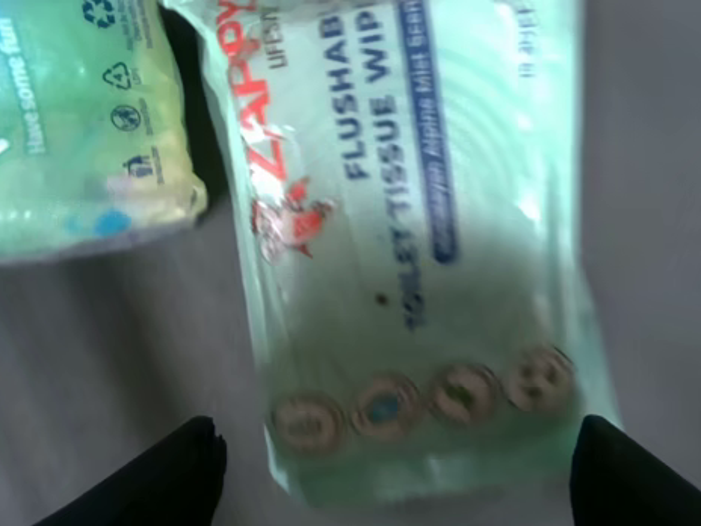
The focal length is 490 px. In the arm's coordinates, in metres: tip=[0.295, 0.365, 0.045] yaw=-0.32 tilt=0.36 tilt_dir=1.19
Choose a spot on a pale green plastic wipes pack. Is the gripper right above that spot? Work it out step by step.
Pale green plastic wipes pack: at (411, 227)
Going straight down, the gripper lands at: (370, 447)
Error right in the image: about 0.007 m
Error up in the image: about 0.042 m
Image right, in the arm's axes = (cos(yaw), sin(yaw)) = (cos(-0.32), sin(-0.32)) = (0.949, -0.315)
Image up, in the arm's axes = (-sin(yaw), cos(yaw)) = (0.315, 0.949)
Move = error right * image right + error up * image up = 0.007 * (0.949, -0.315) + 0.042 * (0.315, 0.949) = (0.020, 0.038) m
Target = tip + move = (0.295, 0.365) + (0.020, 0.038) = (0.315, 0.403) m
Distance to move = sqrt(0.020^2 + 0.038^2) = 0.043 m
Lined up (within 0.02 m)? 0.043 >= 0.02, so no
